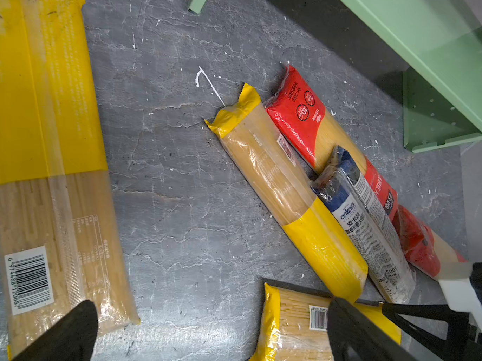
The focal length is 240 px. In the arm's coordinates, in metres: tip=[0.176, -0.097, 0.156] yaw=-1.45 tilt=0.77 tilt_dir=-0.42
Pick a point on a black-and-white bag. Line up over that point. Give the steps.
Black-and-white bag: pixel (369, 218)
Spot straight below the gripper: (140, 263)
Offset right in the picture: about 0.304 m
Offset up in the picture: about 0.043 m
Picture right, in the arm's axes = (cos(yaw), sin(yaw)) = (cos(-1.45), sin(-1.45)) = (0.121, -0.993)
Picture up, in the arm's axes = (-sin(yaw), cos(yaw)) = (0.993, 0.121)
Move = offset right * picture right + offset up * picture up = 0.304 * (0.121, -0.993) + 0.043 * (0.993, 0.121) = (0.079, -0.297) m
New position = tip + move = (0.176, -0.097) + (0.079, -0.297) = (0.255, -0.394) m
Length of the move = sqrt(0.079^2 + (-0.297)^2) = 0.307 m
Already lined up (within 0.02 m)? 0.307 >= 0.02, so no
